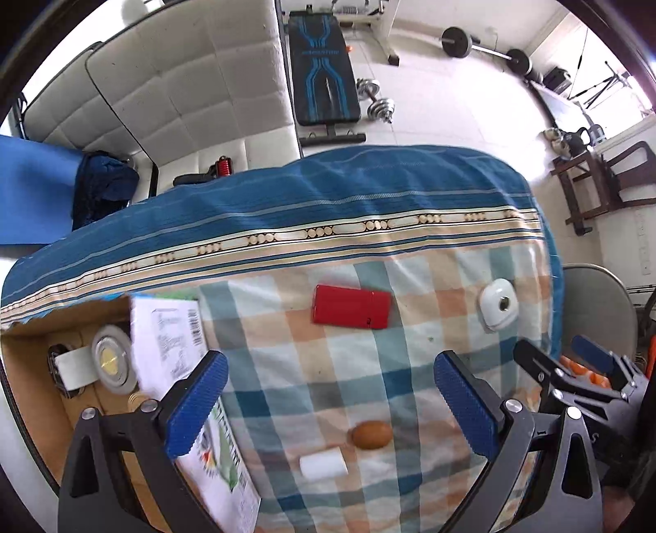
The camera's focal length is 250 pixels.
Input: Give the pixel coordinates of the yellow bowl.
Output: can't see any yellow bowl
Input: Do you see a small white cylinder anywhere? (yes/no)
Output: yes
